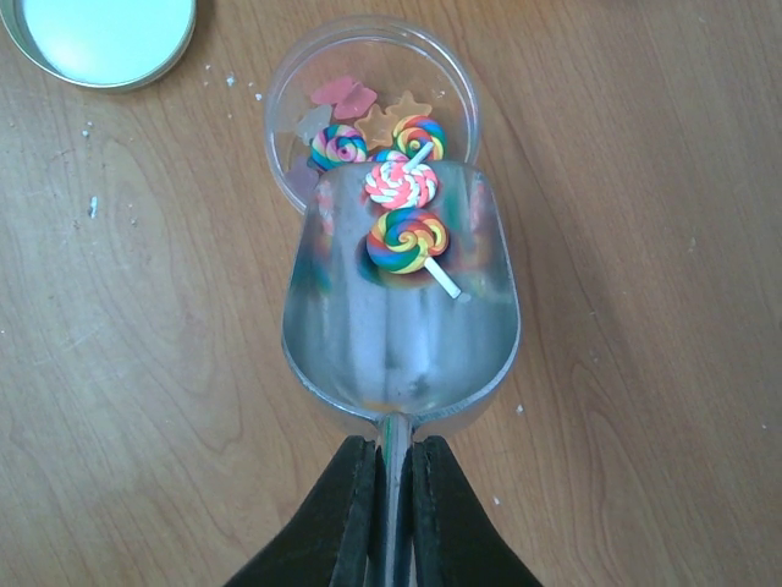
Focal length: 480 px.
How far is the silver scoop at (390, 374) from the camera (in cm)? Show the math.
Actual span ≈ 5.1 cm
Edge pixels: (298, 377), (507, 371)
Apparent span = √((507 - 298)² + (377 - 371)²) = 209 px
Distance = focal length × actual span / apparent span = 480 × 5.1 / 209 = 11.7 cm
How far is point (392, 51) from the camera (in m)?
0.236
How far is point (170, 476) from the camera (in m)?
0.229
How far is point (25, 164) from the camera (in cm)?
22.3
